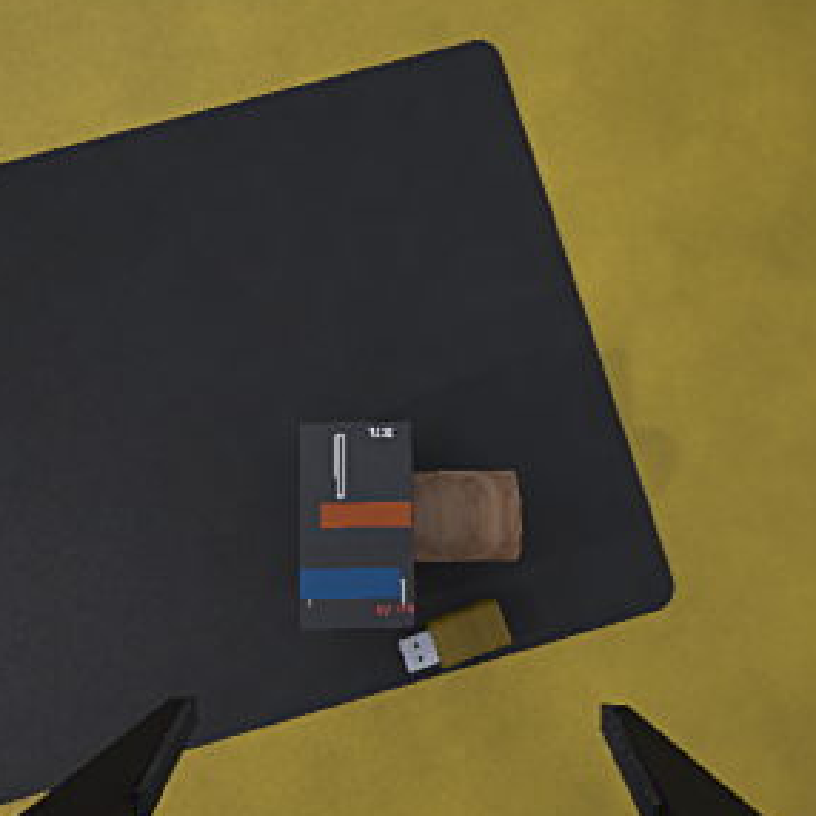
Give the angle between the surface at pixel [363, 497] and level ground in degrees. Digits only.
0
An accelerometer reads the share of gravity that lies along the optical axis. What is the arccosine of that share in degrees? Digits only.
8
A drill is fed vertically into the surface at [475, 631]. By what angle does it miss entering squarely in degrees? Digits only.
0
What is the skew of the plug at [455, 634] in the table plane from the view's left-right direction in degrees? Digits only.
20
